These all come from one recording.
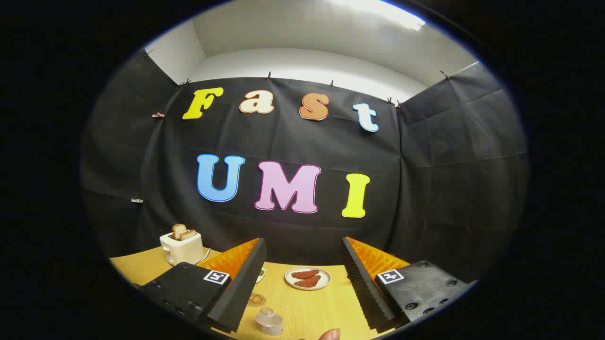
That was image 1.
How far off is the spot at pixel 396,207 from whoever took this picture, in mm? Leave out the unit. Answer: 877
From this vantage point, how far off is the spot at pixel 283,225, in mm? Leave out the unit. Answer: 790
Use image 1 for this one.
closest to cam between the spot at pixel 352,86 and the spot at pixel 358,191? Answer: spot at pixel 358,191
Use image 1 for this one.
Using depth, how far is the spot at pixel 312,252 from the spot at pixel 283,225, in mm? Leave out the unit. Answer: 253
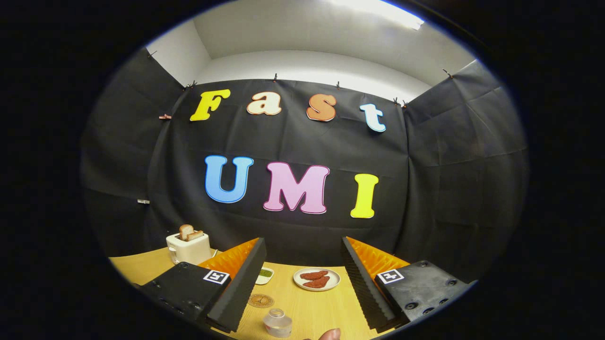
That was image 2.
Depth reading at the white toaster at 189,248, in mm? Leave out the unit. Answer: 409
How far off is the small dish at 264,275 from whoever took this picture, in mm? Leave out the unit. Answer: 493
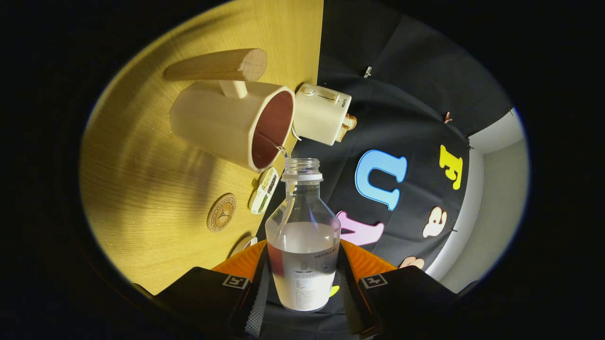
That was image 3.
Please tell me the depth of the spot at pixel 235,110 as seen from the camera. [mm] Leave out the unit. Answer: 73
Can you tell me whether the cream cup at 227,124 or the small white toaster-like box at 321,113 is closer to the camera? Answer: cream cup
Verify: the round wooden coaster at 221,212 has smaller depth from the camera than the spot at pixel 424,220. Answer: yes
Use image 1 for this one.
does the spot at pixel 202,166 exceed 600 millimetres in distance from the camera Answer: yes
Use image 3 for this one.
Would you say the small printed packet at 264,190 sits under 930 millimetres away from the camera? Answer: yes
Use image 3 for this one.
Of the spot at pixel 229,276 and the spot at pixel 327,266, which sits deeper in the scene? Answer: spot at pixel 327,266
